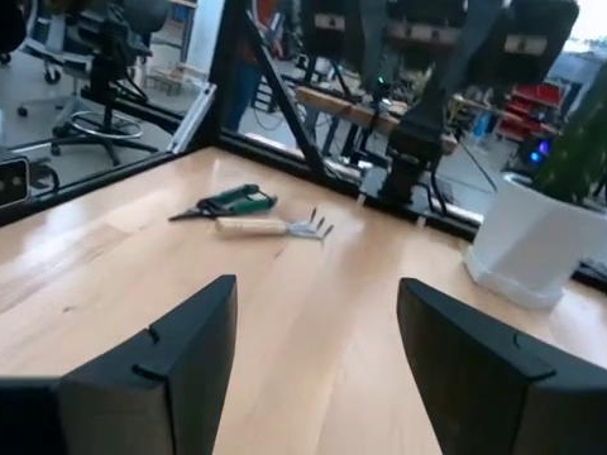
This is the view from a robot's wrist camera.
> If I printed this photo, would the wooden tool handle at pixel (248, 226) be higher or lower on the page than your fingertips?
Higher
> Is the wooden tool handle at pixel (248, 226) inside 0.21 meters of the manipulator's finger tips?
No
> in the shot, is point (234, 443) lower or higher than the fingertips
Lower
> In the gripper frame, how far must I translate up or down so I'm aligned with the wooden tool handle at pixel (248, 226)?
Down by 0.115 meters
